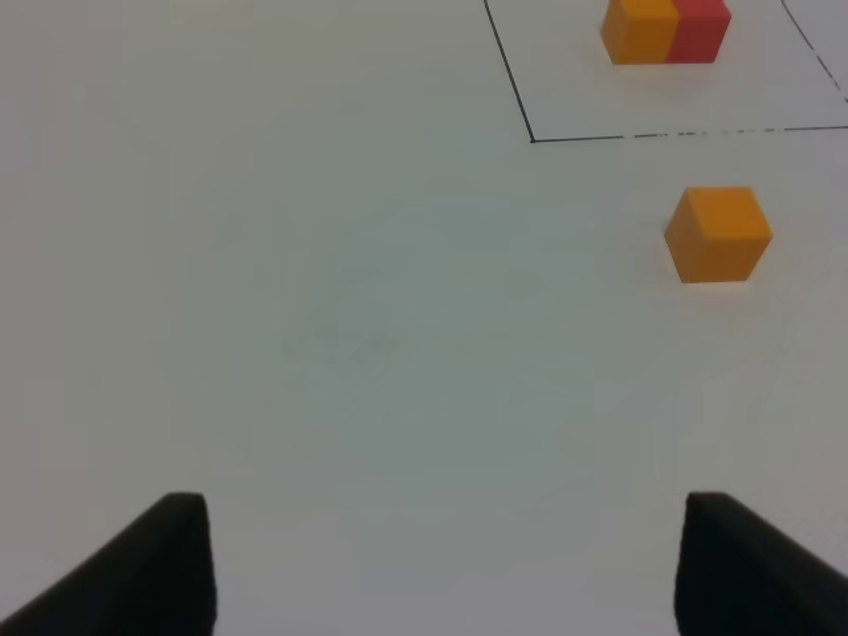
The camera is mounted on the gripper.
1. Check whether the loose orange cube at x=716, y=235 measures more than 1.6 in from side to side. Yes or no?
yes
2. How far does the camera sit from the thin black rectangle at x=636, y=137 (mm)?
Close to 561 mm.
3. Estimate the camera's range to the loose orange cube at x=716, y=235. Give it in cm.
Roughly 45.6 cm from the viewpoint.
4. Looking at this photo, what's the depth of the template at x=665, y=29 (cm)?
Maybe 59.2 cm.
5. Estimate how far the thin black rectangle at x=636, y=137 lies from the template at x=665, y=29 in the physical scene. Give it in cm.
Estimated: 9.5 cm.
